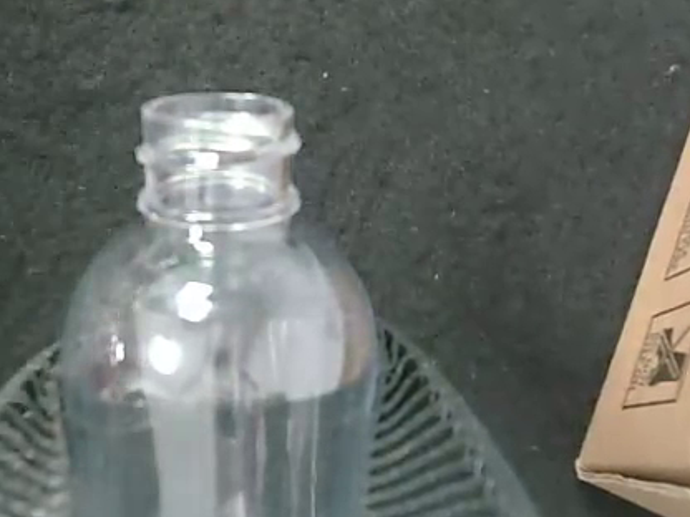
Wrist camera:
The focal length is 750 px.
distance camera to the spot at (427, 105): 197 millimetres.
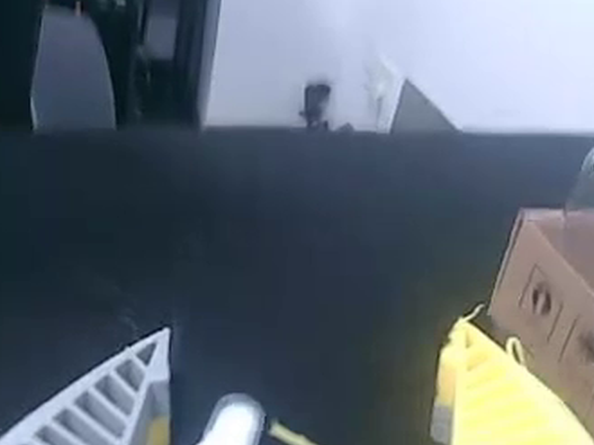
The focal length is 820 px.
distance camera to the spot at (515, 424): 106 millimetres.
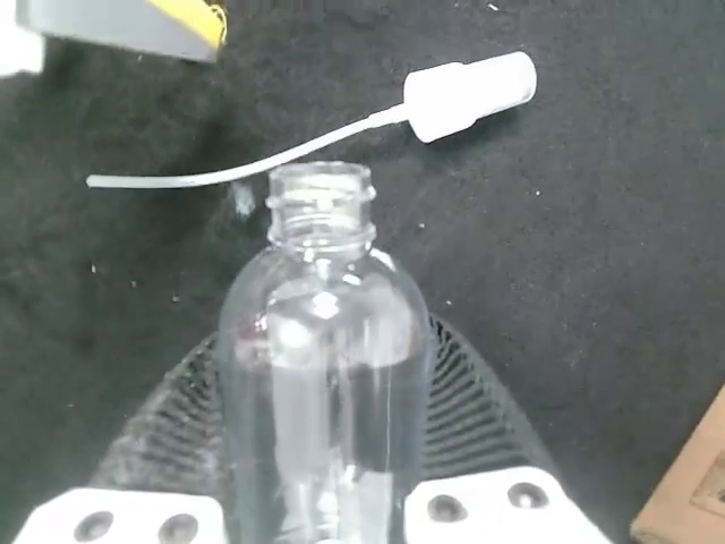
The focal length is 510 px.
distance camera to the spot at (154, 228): 165 millimetres.
